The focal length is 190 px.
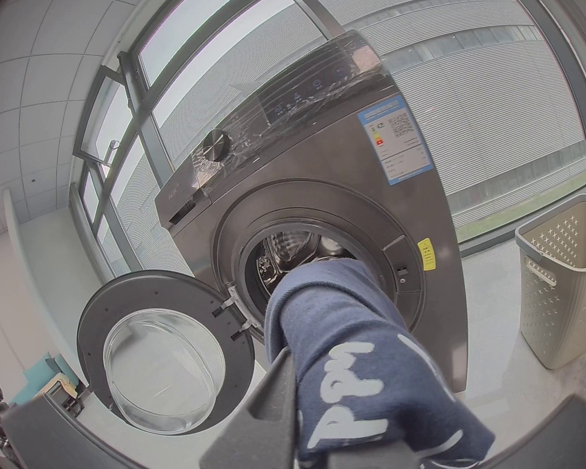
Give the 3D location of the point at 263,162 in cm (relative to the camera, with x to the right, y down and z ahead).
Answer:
(-4.9, -11.8, 30.4)

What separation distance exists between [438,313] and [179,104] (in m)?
1.874

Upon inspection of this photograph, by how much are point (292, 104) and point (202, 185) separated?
0.228 meters

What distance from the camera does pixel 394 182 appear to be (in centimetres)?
24.3

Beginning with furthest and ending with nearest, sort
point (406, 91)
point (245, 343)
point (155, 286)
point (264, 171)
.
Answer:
point (406, 91)
point (245, 343)
point (155, 286)
point (264, 171)

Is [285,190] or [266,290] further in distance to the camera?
[266,290]

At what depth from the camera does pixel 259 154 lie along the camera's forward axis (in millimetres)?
300

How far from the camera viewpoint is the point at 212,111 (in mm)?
1137

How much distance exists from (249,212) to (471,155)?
1122 millimetres

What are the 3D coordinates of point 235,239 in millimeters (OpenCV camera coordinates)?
(-122, 9, 398)

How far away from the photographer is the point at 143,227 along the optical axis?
179.4cm

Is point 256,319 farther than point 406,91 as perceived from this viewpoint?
No

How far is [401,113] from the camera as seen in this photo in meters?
0.209

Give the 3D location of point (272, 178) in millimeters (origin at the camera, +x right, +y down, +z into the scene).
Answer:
(-34, -92, 311)

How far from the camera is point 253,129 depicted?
0.938 ft

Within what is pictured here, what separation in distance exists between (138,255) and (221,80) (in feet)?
7.249

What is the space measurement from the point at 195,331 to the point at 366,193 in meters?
0.446

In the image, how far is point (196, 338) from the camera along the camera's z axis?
0.372 meters

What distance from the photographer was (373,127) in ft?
0.749

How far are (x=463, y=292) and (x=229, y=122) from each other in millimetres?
499

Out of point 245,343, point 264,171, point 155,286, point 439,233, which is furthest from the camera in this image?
point 245,343

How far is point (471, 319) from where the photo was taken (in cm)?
49.4
